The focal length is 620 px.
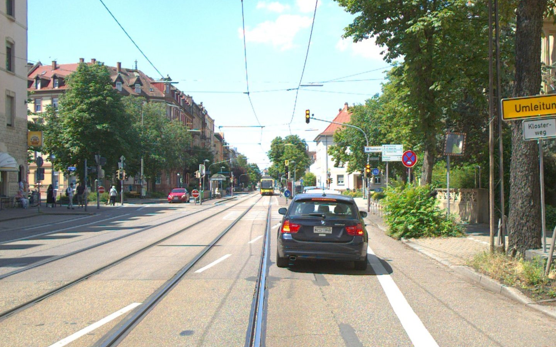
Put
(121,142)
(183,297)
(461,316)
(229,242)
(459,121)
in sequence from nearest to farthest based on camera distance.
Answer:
(461,316) → (183,297) → (229,242) → (459,121) → (121,142)

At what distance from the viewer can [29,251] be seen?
15961 millimetres

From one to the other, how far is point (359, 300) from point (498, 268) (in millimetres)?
3779

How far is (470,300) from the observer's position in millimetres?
8987

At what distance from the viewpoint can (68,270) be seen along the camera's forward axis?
38.9ft

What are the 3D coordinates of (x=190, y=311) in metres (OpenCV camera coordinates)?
(-1.10, 1.65, 7.84)

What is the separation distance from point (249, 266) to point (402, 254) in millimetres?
4842

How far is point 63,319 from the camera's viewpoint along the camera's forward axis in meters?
7.31

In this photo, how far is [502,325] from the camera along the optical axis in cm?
723

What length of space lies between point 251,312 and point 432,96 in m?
15.4

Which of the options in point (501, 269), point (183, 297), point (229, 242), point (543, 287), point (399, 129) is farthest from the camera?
point (399, 129)

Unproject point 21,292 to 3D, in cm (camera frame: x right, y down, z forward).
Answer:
(-384, 171, 947)

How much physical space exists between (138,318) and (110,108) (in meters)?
60.5

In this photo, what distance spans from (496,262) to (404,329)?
5430mm

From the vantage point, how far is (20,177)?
145 feet

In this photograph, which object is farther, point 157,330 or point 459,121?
point 459,121

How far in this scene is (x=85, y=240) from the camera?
1909 cm

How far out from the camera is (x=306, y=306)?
811cm

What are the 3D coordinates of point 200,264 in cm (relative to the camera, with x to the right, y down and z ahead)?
(-157, 177, 1271)

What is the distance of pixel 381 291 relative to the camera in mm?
9342

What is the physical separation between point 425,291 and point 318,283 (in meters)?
1.71

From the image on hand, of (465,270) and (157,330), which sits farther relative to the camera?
(465,270)

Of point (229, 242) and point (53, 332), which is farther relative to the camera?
point (229, 242)
